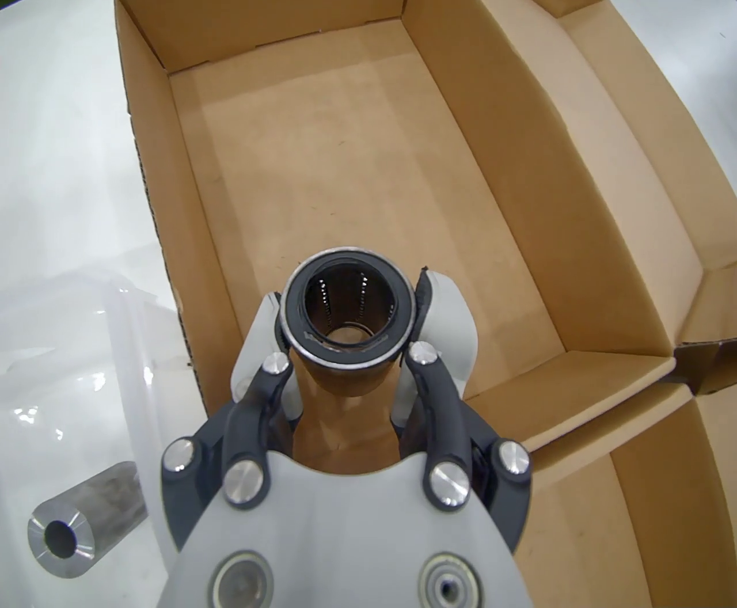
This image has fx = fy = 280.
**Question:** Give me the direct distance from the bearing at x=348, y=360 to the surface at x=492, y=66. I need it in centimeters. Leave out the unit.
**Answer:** 19.9

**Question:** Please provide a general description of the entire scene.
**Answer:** A grey and black robotic gripper holds a hollow cylindrical part above an open cardboard box. Further cardboard boxes are visible on the right. On the left, a thick-walled metal tube lies on a white surface near some clear plastic.

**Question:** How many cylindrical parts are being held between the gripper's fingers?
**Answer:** The gripper is holding one cylindrical part.

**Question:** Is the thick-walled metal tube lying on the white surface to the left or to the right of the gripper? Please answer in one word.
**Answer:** Left

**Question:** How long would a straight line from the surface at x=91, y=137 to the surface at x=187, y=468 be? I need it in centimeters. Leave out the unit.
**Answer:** 26.7

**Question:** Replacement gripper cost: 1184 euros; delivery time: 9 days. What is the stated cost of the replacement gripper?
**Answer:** 1184 euros

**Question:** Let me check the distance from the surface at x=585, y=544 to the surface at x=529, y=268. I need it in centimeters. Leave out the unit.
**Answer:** 18.9

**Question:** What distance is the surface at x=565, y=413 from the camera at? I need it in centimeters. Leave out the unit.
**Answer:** 11.5

